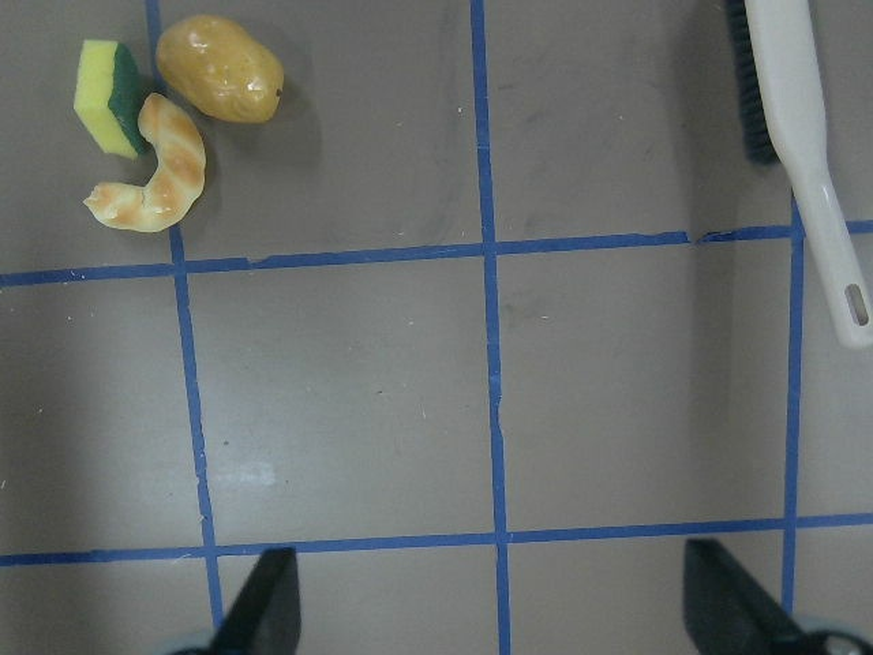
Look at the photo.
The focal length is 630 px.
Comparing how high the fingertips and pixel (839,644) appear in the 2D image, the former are higher.
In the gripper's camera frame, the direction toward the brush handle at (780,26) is up.
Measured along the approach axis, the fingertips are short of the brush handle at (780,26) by 11 in.
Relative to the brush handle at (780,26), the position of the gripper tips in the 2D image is lower.
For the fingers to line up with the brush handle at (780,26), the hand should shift 8 in right.
